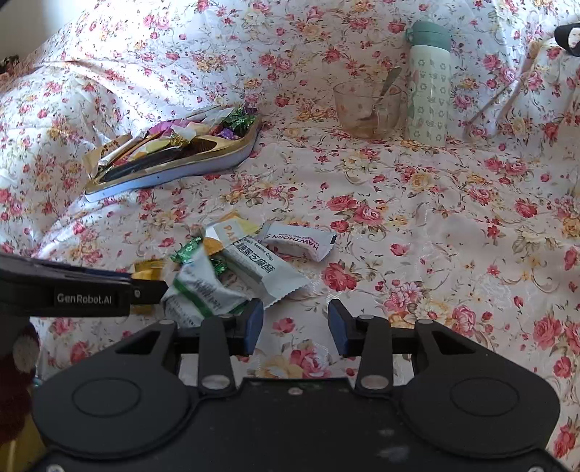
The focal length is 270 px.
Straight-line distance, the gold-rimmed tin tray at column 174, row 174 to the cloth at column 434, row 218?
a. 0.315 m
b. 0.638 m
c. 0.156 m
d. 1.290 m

a. 0.315 m

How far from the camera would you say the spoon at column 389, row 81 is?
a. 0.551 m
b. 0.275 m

b. 0.275 m

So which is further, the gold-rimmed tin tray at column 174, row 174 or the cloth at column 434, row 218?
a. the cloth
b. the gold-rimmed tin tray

b. the gold-rimmed tin tray

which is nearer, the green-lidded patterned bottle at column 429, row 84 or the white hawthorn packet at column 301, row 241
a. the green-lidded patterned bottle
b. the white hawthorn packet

b. the white hawthorn packet

